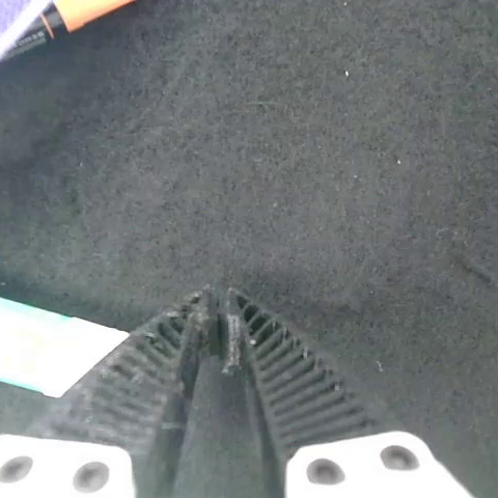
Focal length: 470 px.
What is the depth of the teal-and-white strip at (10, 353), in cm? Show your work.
Real size ≈ 2.2 cm
Edge pixels: (3, 381), (24, 304)
Size in the image = √((24 − 3)² + (381 − 304)²) = 80 px
Distance = focal length × real size ÷ size in the image = 470 × 2.2 ÷ 80 = 12.9 cm
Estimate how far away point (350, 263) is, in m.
0.15
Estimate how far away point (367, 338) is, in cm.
14.6
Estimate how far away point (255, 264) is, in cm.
14.4
